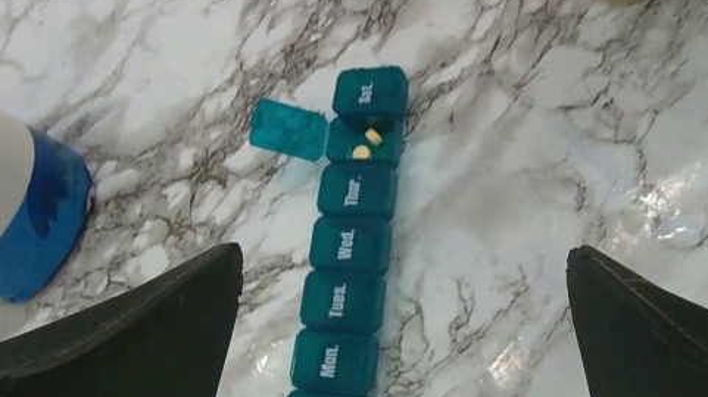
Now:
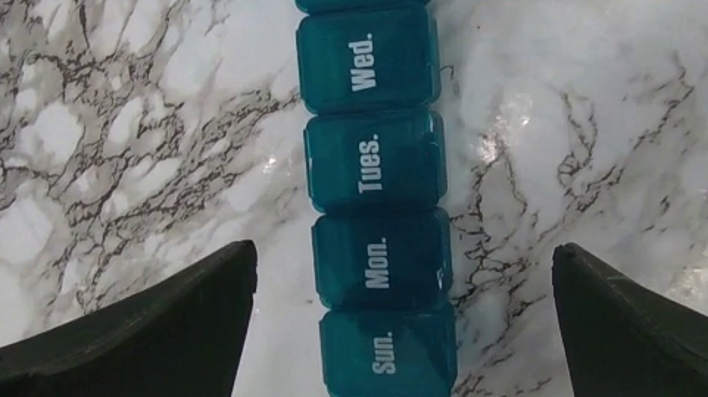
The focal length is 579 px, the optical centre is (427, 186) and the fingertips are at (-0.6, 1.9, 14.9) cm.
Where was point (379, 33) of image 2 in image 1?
[358, 229]
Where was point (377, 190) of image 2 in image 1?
[339, 316]
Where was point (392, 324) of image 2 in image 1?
out of view
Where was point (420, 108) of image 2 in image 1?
[373, 274]
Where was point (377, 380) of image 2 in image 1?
out of view
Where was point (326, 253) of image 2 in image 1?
[301, 350]
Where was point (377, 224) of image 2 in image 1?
[335, 336]
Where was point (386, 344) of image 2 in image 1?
out of view
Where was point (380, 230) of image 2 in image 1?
[336, 340]
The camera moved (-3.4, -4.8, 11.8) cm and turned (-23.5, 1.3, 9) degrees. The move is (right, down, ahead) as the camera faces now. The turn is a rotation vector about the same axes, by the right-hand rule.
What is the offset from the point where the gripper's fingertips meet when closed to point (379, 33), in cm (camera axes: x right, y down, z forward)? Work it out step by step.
Same point in image 1: (358, 229)
Lens distortion: small
Without the rotation = (358, 229) rotated by (23.5, -1.3, -9) degrees = (329, -3)
Parallax in x = 329 - 379 = -50 px
Pixels from centre = 329 - 427 = -98 px
Depth = (focal length * move right - pixels from centre * move ahead) / parallax = (579 * (-3.4) - (-98) * 11.8) / (-50) = (-1968.6 - (-1156.4)) / (-50) = -812.2 / (-50) = 16.2 cm
Right of the camera = (x - centre x) * depth / focal length = (379 - 427) * 16.2 / 579 = -1.3 cm
Down from the camera = (y - centre y) * depth / focal length = (33 - 186) * 16.2 / 579 = -4.3 cm
Offset = (right, down, depth) - fingertips = (-1.3, -4.3, 16.2) - (-0.6, 1.9, 14.9) = (-0.7, -6.2, 1.3) cm
Is that point where the fingertips would close? no
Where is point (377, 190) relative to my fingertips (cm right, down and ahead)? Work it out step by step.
Same point in image 1: (339, 316)
Lens distortion: small
Without the rotation = (339, 316) rotated by (23.5, -1.3, -9) degrees = (329, 89)
Parallax in y = 89 - 190 = -101 px
Pixels from centre = 89 - 186 = -97 px
Depth = (focal length * move down - pixels from centre * move ahead) / parallax = (579 * (-4.8) - (-97) * 11.8) / (-101) = (-2779.2 - (-1144.6)) / (-101) = -1634.6 / (-101) = 16.2 cm
Right of the camera = (x - centre x) * depth / focal length = (377 - 427) * 16.2 / 579 = -1.4 cm
Down from the camera = (y - centre y) * depth / focal length = (190 - 186) * 16.2 / 579 = 0.1 cm
Offset = (right, down, depth) - fingertips = (-1.4, 0.1, 16.2) - (-0.6, 1.9, 14.9) = (-0.8, -1.8, 1.3) cm
Is that point where the fingertips would close? no
